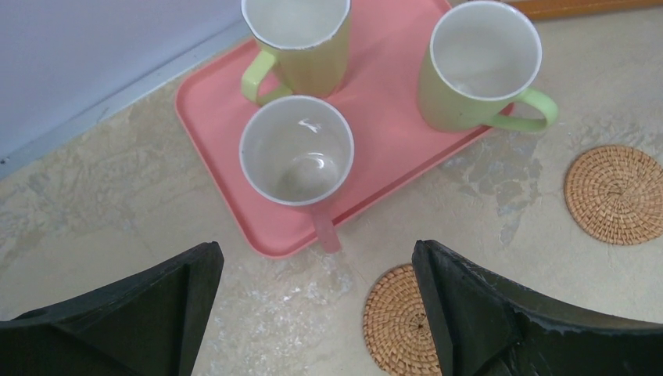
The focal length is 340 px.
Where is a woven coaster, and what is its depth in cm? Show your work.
Location: (613, 187)
Edges: (613, 146), (613, 244)
Size in pixels = 244 − 146 = 98 px
Actual size ≈ 9.5 cm
Distance = focal length × actual size ÷ size in pixels = 340 × 9.5 ÷ 98 = 33.0 cm
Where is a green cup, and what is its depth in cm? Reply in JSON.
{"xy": [484, 54], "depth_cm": 27.9}
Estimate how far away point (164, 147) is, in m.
0.355
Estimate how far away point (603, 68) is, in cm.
34.6
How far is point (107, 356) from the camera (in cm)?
7.6
